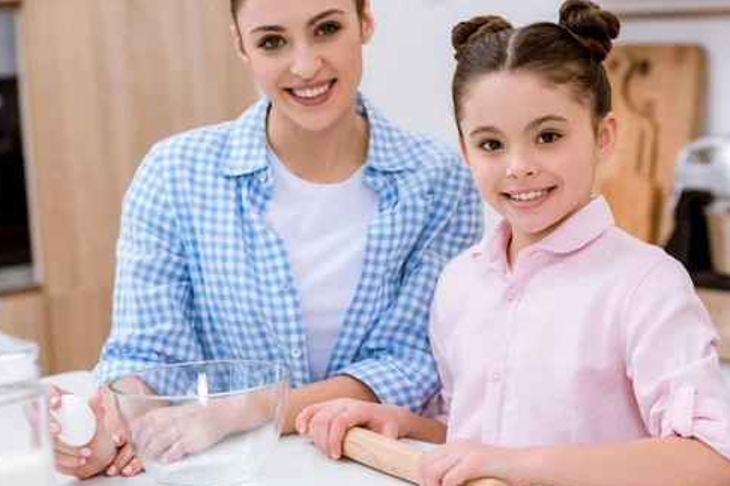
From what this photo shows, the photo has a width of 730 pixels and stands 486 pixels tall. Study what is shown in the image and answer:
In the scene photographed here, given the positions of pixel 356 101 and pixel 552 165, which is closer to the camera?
pixel 552 165

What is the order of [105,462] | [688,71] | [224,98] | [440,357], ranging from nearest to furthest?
[105,462]
[440,357]
[688,71]
[224,98]

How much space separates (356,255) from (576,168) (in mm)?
457

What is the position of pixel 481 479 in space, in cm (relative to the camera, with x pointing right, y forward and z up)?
(11, 127, -23)

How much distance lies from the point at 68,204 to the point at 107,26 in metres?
0.47

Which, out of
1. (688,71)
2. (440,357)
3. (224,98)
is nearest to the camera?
(440,357)

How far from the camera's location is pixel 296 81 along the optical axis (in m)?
1.77

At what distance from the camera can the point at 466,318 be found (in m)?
1.61

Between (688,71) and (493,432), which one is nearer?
(493,432)

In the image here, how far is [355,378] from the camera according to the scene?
1.74 m

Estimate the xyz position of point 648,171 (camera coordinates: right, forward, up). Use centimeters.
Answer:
(63, 298, 16)

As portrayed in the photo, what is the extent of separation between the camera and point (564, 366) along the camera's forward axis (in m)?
1.48

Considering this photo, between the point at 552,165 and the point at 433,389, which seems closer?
the point at 552,165

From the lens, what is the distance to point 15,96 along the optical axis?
336cm

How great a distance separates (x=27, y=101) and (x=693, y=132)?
5.36 feet

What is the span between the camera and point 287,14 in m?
1.75

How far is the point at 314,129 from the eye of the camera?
182 centimetres

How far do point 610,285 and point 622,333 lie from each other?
0.18ft

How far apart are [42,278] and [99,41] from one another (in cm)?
63

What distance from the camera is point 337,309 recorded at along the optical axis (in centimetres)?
185

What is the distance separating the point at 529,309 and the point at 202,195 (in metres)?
0.54

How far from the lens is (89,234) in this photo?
3.40 metres

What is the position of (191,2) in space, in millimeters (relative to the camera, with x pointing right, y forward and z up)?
(-460, 3505, 639)
